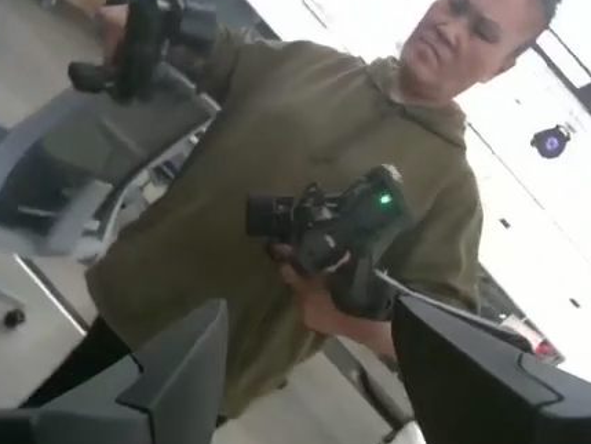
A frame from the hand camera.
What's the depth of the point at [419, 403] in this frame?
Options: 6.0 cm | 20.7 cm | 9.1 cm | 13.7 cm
9.1 cm
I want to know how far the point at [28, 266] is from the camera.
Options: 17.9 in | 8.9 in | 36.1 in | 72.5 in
72.5 in
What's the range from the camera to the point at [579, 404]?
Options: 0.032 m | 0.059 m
0.059 m
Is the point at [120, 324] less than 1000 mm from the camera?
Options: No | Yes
Yes
